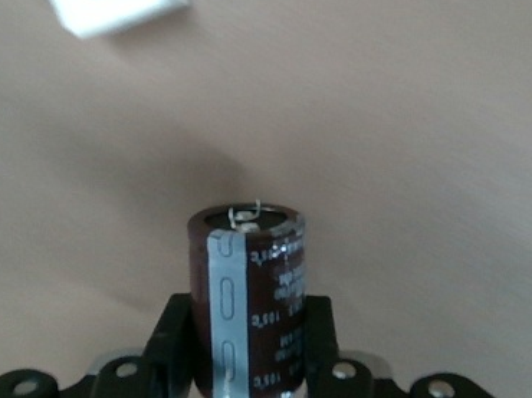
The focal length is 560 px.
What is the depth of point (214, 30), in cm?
16.4
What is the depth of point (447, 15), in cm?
16.7
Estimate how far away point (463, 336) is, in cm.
18.3
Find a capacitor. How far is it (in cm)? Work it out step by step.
Position in the image: (245, 246)
Opposite edges: (193, 306), (304, 306)
Size in the image = 304 - 193 = 111 px
Physical size ≈ 2.8 cm
Distance = focal length * physical size / size in the image = 560 * 2.8 / 111 = 14.1 cm
